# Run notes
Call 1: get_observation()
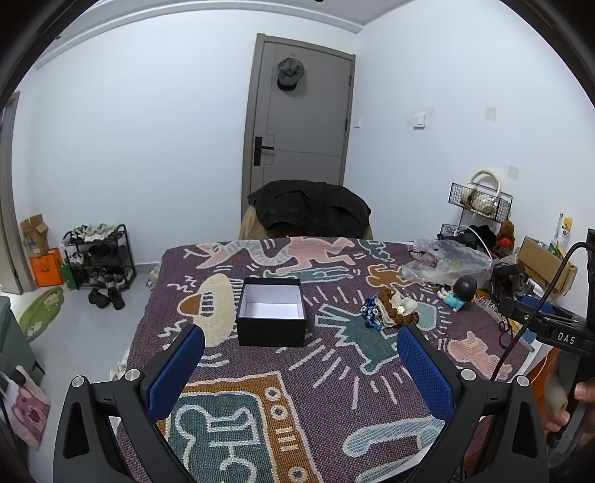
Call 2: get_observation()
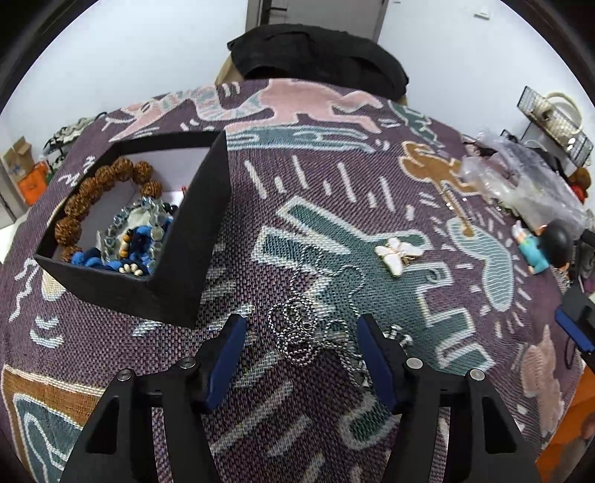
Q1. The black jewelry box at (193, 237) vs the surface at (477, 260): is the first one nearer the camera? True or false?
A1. True.

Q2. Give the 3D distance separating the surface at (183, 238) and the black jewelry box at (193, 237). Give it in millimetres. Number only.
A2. 12

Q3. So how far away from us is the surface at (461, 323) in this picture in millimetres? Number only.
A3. 139

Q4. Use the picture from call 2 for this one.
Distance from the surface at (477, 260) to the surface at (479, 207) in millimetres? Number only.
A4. 112

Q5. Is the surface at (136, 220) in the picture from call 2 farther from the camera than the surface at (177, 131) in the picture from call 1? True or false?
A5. False.

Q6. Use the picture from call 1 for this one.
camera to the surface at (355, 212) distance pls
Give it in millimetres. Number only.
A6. 873

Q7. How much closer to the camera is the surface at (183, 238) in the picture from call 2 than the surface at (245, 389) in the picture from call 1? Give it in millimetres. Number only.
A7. 167

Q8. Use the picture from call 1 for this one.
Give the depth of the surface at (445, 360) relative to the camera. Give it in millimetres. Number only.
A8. 74

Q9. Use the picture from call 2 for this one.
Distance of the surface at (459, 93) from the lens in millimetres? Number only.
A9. 620

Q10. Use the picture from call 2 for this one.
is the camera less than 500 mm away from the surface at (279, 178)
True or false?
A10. True.

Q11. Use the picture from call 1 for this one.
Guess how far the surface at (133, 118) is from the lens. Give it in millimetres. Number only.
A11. 1148

